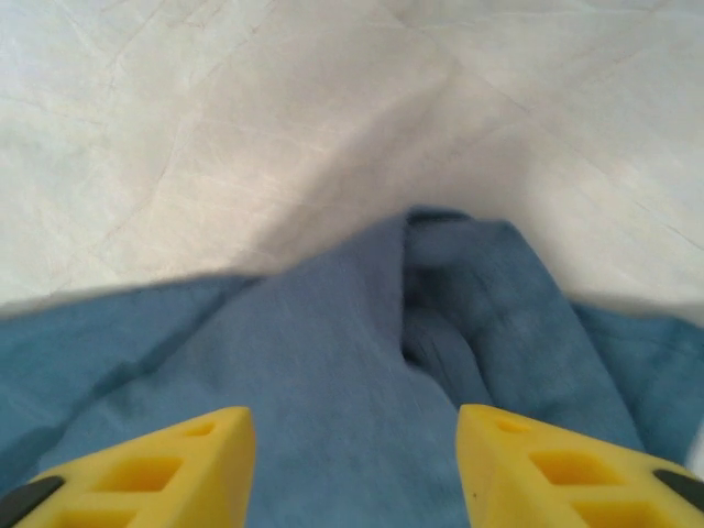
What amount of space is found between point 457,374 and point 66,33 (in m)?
0.19

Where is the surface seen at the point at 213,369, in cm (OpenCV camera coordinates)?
(-5.2, 4.0, 16.8)

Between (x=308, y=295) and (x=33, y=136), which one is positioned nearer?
(x=308, y=295)

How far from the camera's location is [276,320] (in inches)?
6.05

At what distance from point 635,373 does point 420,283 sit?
0.248 feet

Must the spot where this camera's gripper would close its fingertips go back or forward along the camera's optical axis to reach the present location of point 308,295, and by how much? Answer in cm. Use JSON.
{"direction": "forward", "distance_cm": 5.5}

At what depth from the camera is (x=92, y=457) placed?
0.228ft

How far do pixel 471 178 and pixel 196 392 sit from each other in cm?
13.2

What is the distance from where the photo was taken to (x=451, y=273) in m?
0.15

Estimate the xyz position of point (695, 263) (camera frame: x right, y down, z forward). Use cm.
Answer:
(10.4, -0.1, 12.8)

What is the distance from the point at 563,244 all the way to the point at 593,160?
0.03 m

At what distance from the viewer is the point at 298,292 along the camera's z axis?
5.87 inches

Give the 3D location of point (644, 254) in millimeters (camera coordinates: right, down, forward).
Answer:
(91, -3, 131)

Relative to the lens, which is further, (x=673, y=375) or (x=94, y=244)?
(x=94, y=244)

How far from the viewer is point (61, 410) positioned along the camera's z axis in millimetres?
222

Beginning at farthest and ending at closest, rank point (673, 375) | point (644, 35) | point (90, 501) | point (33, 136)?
1. point (33, 136)
2. point (673, 375)
3. point (644, 35)
4. point (90, 501)

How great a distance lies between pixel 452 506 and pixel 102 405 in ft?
0.53

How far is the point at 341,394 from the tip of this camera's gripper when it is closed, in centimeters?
5.9

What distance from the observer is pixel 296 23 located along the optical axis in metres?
0.14

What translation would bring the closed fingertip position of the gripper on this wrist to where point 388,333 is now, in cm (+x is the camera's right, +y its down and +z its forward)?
(1.2, -1.3, 4.9)

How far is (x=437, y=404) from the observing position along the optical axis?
0.14 m

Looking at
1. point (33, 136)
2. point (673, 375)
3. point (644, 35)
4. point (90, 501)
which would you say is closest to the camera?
point (90, 501)

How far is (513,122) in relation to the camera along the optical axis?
0.13 metres

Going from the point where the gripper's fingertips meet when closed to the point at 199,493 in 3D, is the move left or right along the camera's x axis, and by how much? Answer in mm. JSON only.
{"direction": "left", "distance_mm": 23}

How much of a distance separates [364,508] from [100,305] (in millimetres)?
146

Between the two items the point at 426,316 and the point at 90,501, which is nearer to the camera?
the point at 90,501

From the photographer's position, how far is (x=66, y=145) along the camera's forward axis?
180 millimetres
